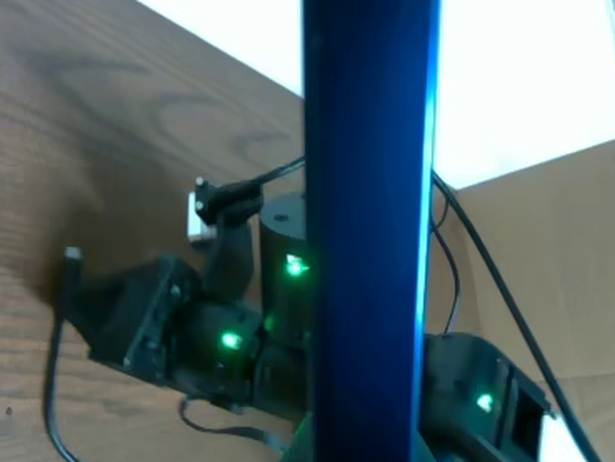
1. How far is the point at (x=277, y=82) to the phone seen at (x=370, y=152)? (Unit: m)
I'd say 0.634 meters.
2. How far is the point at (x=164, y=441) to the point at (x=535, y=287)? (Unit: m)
I'd say 0.819 meters.
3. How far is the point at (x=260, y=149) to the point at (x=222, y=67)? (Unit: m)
I'd say 0.092 meters.
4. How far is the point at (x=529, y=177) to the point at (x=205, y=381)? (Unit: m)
I'd say 0.917 meters.
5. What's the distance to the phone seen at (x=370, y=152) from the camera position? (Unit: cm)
The camera is 5.2 centimeters from the phone seen at (x=370, y=152).
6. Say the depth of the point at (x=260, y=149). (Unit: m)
The camera is 0.600 meters from the point at (x=260, y=149).
